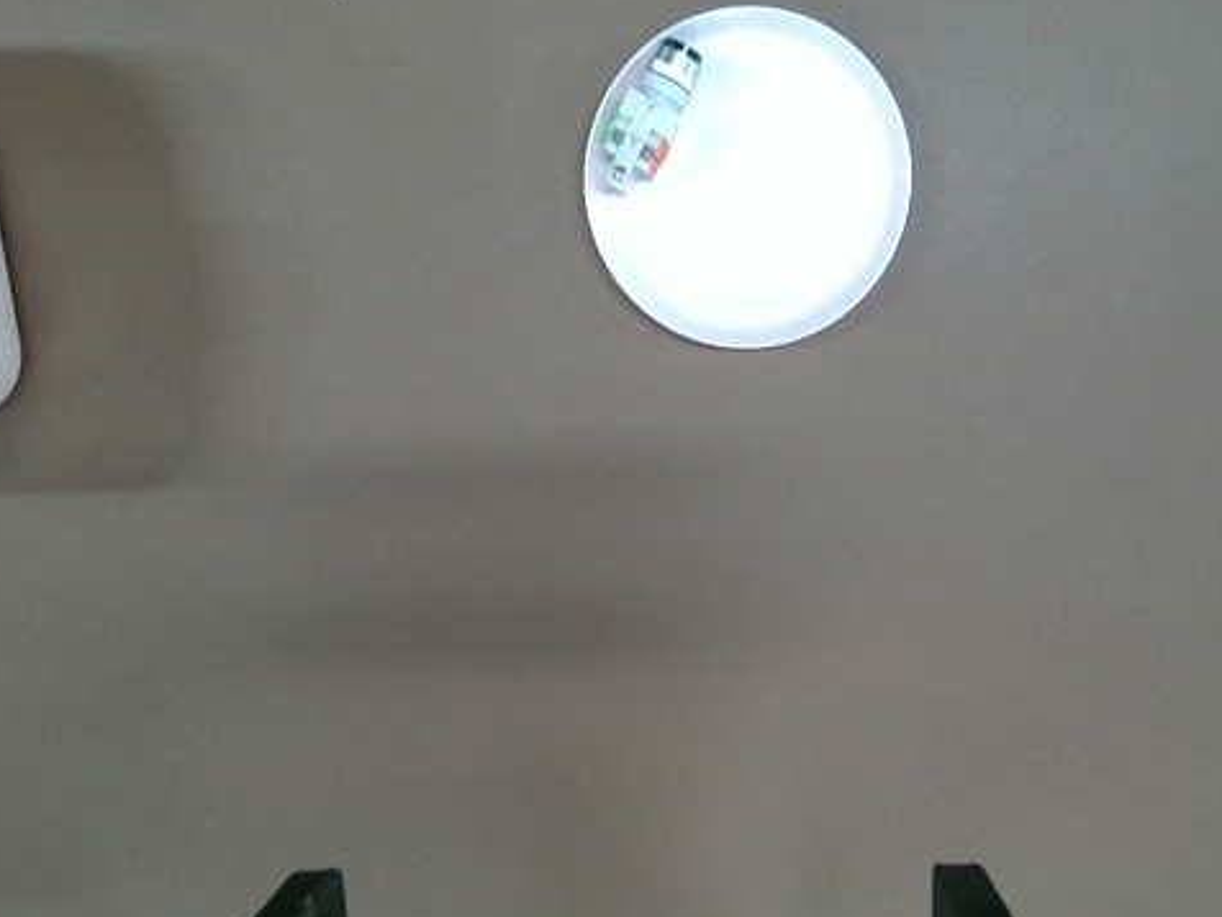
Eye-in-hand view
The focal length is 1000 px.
[request] Judging by the image, how wide do you think the pale round plate at (x=763, y=229) is?
[reply] About 18.4cm.
